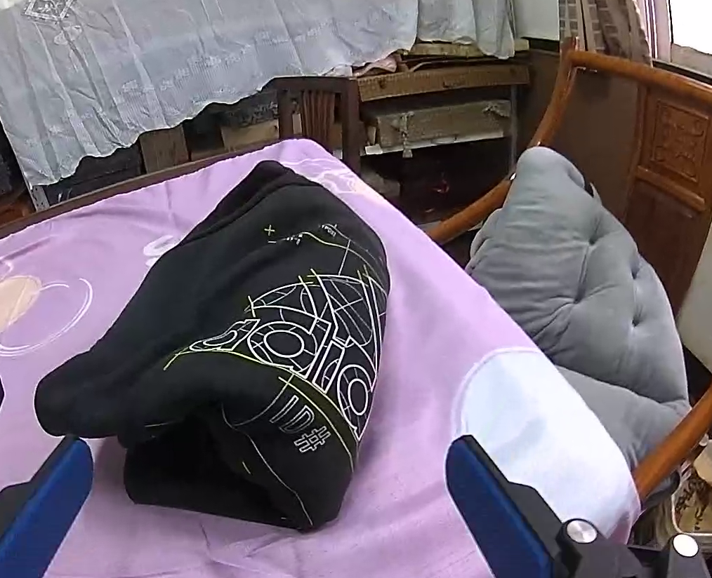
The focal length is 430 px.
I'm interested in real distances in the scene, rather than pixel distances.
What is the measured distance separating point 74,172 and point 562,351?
1.401 m

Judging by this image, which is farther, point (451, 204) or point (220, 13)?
point (451, 204)

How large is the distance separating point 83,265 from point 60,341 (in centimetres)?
16.1

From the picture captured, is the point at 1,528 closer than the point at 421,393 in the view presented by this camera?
Yes

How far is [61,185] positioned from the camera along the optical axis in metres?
1.243

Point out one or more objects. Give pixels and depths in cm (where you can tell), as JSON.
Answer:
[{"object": "grey cushion", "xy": [583, 282], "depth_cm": 52.7}, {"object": "wooden chair", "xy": [681, 153]}, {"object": "small bin", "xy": [710, 492]}]

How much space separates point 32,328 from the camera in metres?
0.370

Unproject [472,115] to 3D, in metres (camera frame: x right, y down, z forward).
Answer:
(0.464, -0.655, 1.513)

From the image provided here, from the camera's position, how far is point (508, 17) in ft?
4.404

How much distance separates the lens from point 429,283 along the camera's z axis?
1.261ft

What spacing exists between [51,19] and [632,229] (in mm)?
1562

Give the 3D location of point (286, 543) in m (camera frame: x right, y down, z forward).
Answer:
(-0.032, 0.137, 0.201)

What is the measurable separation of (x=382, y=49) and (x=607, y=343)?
4.033 ft

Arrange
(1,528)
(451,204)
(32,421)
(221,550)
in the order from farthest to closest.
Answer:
(451,204)
(32,421)
(221,550)
(1,528)

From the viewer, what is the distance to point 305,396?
195 mm

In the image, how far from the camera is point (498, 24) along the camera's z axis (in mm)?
1347

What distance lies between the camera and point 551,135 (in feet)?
2.445

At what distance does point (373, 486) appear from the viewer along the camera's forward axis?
231 millimetres
